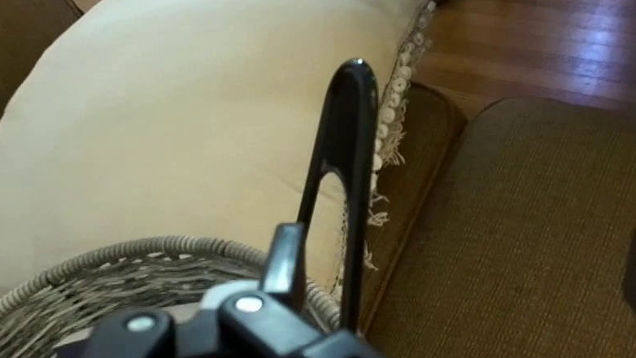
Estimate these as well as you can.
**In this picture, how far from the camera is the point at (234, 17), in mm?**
583 mm

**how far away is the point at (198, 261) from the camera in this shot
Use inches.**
12.3 in

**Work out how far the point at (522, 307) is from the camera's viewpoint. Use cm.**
49.7 cm

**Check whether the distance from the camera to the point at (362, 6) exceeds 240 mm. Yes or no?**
Yes

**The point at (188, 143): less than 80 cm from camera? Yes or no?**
Yes

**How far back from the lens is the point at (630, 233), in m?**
0.501 m

